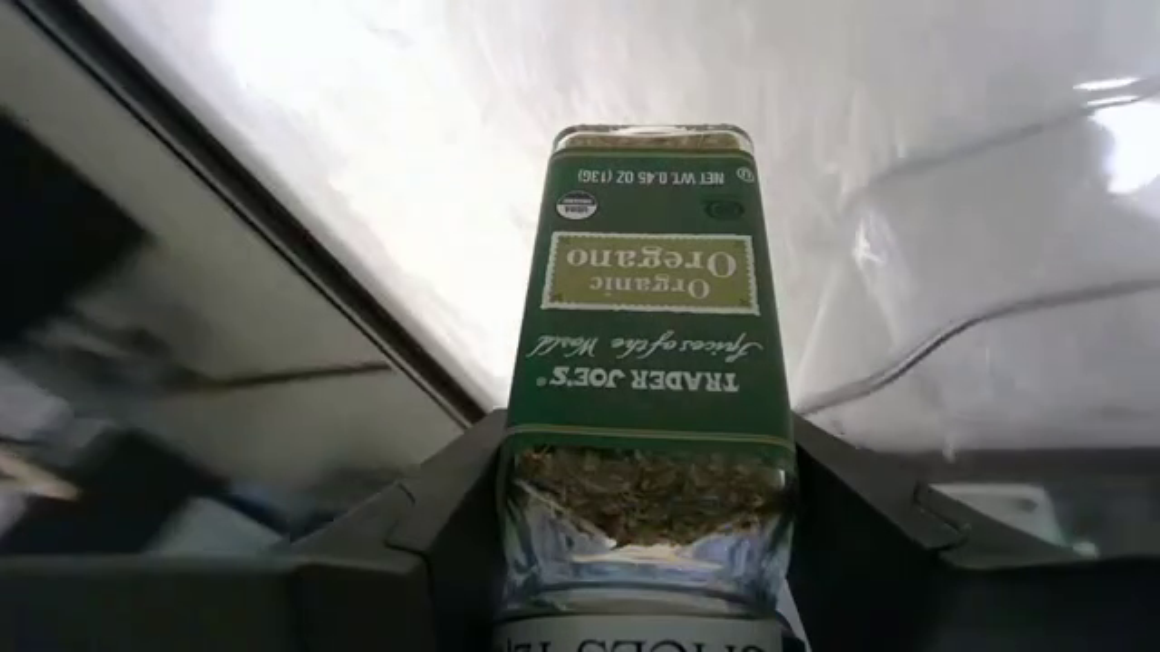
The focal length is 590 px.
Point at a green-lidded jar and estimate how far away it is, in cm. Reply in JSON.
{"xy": [646, 455], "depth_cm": 8.1}
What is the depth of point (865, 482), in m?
0.075
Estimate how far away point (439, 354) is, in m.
0.388
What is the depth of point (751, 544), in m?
0.078
